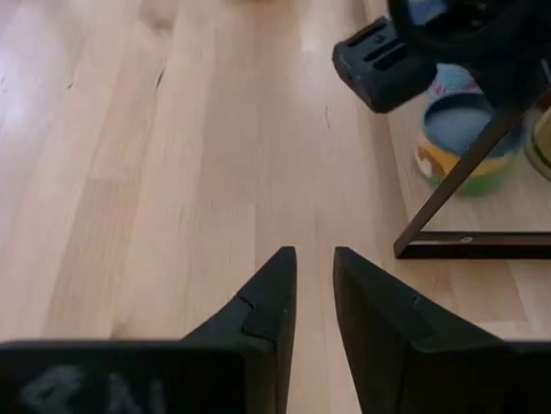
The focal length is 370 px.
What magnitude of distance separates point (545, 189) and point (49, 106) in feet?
1.400

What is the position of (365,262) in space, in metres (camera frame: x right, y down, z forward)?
(0.023, 0.014, 0.093)

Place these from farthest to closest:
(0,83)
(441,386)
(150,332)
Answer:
(0,83) > (150,332) > (441,386)

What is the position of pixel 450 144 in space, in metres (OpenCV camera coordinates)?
(0.114, -0.041, 0.238)

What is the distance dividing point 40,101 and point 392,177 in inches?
13.26

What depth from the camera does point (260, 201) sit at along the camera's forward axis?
29.8 cm

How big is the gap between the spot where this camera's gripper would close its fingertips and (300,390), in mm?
148

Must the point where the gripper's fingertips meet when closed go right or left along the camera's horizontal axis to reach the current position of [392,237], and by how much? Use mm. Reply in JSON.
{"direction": "right", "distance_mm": 76}

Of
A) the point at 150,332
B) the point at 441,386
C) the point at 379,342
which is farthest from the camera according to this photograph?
the point at 150,332

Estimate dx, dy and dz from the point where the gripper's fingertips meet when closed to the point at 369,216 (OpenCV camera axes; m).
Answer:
(0.060, -0.011, 0.181)

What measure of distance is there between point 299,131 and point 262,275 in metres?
0.268

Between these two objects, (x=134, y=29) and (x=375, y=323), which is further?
(x=134, y=29)

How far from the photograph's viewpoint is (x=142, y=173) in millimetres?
313

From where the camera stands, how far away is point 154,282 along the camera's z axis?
0.262 m

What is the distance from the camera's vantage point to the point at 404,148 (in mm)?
285

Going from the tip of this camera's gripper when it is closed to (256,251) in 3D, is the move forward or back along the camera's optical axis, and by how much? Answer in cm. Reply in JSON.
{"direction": "forward", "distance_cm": 16.5}

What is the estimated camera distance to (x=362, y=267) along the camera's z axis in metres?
0.090

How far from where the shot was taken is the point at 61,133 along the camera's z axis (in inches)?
13.29

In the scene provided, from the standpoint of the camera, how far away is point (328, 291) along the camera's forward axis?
258 millimetres

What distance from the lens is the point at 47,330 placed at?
24.4 cm

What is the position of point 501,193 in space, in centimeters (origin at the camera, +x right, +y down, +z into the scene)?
(15.9, -0.9, 25.6)

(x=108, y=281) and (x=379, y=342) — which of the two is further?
(x=108, y=281)

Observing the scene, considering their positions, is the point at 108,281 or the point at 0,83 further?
the point at 0,83

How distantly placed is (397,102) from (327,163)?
13.6cm

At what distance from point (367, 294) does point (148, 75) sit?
36.9 cm

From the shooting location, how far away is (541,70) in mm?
117

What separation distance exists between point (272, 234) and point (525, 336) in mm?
185
